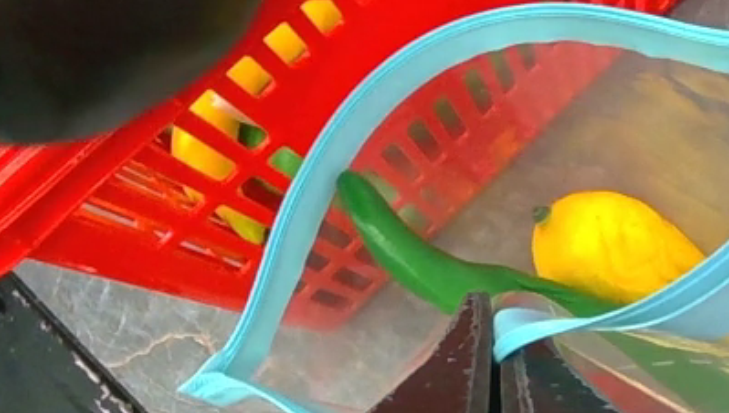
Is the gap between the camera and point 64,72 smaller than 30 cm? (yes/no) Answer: Yes
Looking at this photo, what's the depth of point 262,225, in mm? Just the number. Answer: 325
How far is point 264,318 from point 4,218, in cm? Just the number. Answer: 8.0
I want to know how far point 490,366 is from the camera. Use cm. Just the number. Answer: 10.7
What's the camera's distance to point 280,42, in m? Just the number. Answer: 0.271
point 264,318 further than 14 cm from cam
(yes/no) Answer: Yes
